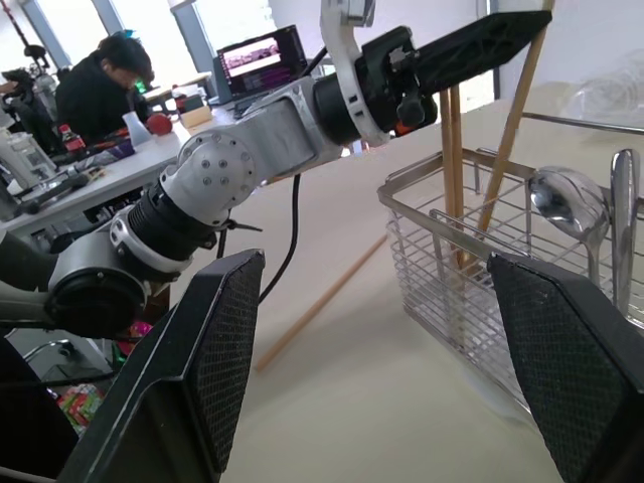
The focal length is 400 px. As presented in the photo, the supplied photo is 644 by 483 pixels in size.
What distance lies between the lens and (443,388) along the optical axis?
0.307m

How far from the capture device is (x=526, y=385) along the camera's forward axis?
3.17 inches

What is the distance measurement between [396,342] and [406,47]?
0.241 metres

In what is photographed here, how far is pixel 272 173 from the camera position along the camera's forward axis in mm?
294

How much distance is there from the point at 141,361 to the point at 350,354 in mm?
317

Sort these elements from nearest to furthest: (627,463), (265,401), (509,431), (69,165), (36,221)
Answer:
(627,463)
(509,431)
(265,401)
(36,221)
(69,165)

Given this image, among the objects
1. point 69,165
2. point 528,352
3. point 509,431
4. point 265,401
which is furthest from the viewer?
point 69,165

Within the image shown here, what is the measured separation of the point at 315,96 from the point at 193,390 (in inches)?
9.79

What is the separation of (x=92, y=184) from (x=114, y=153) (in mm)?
193

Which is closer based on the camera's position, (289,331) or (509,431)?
(509,431)

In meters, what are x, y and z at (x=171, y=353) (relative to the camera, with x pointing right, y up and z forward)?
(-0.023, -0.017, 0.061)

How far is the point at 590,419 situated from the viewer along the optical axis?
0.203 ft

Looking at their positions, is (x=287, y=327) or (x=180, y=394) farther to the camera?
(x=287, y=327)

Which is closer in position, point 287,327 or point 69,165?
point 287,327

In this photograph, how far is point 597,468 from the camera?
6.1cm

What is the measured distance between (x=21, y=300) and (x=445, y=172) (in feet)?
1.078

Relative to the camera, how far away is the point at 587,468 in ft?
0.205

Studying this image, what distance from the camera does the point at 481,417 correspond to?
0.279m

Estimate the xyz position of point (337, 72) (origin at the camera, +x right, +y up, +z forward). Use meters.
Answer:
(0.013, 0.107, 0.252)

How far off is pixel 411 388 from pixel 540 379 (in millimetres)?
258

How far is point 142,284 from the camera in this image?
1.014ft

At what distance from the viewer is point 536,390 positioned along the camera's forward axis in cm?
7.7

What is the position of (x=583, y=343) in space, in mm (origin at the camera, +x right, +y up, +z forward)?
(43, -17, 64)
